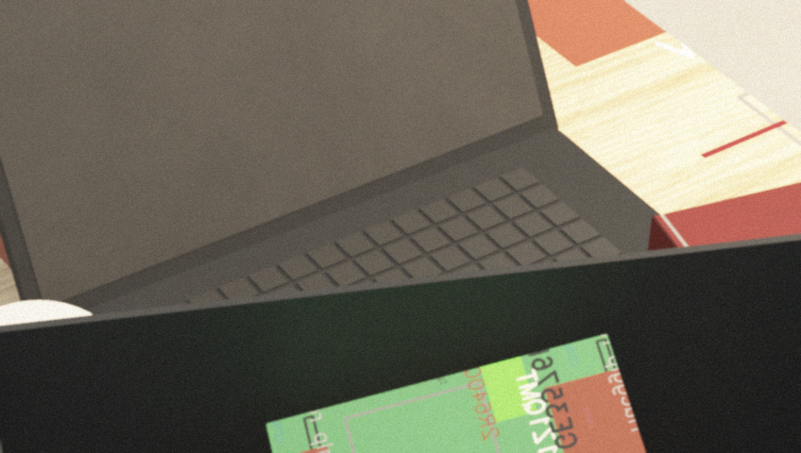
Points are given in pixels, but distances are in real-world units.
how far point (x=605, y=245) from point (x=706, y=414)
Reply in plain English.
Answer:
The distance is about 28 cm.
Depth difference? point (x=264, y=265) vs. point (x=706, y=414). Reply in plain English.
Answer:
By about 25 cm.
I'd like the distance from the camera to point (x=97, y=276). Reply in plain English.
Answer:
It's about 141 cm away.
What is the depth value of point (x=688, y=250)? Reply in plain English.
Answer:
Somewhere near 114 cm.
